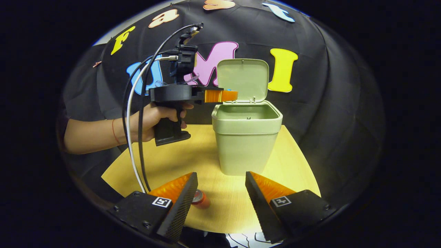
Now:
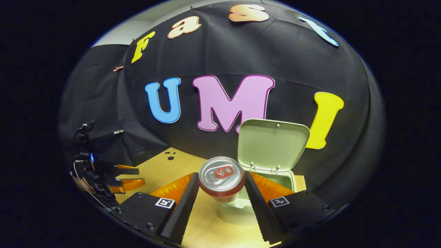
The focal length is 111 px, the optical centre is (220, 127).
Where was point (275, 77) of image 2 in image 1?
[238, 42]
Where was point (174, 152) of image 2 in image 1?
hidden
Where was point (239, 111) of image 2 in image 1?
[214, 67]
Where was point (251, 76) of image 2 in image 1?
[220, 43]
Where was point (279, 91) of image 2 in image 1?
[242, 50]
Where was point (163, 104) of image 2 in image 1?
[145, 78]
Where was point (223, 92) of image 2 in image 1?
[199, 56]
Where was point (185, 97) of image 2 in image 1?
[166, 66]
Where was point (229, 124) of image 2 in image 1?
[207, 79]
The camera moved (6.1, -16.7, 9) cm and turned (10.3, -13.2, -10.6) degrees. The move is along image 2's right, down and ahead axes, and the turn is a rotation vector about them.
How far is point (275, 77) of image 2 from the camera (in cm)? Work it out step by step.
In image 1: (238, 42)
Lens distortion: too large to triangulate
Estimated depth: about 32.7 cm
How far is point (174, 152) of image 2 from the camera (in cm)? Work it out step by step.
In image 1: hidden, so can't triangulate
Estimated depth: about 86.3 cm
